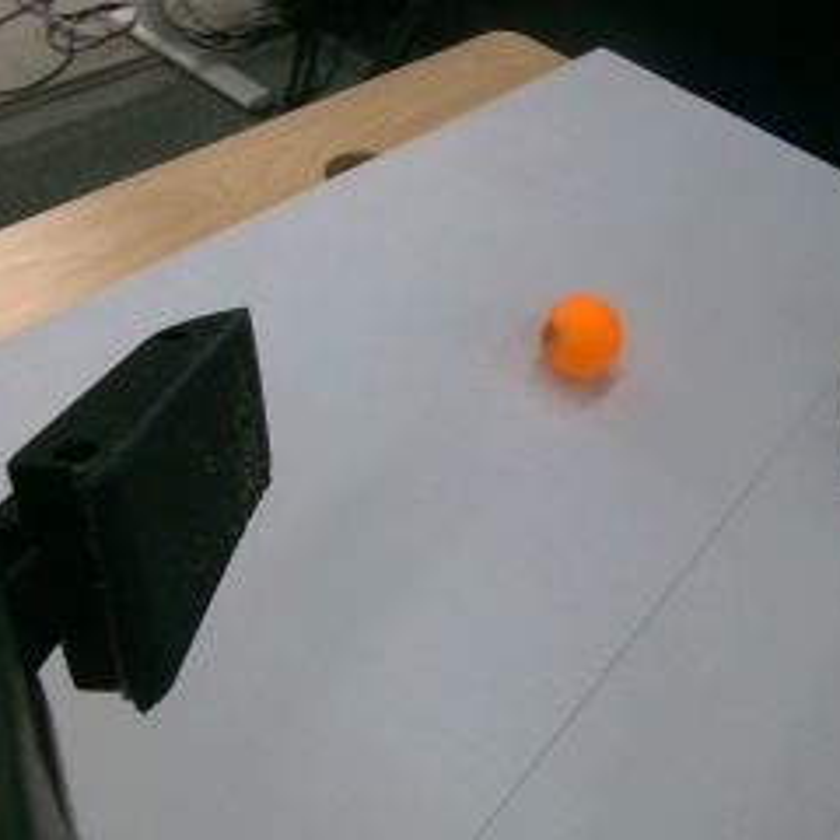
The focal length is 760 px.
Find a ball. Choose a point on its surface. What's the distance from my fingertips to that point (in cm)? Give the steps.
Where the fingertips would meet: at (544, 387), depth ≈ 10.8 cm
Ball: at (582, 334), depth ≈ 35.4 cm
Ahead = object depth − fingertip depth = 35.4 − 10.8 = 24.6 cm
Right of the fingertips ≈ 2.9 cm
Down from the fingertips ≈ -3.6 cm
Total distance = √(ahead² + right² + down²) = √(24.6² + 2.9² + (-3.6)²) = 25.0 cm
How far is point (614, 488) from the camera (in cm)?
34.1
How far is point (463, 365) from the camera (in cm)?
37.4
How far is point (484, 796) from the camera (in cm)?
25.3
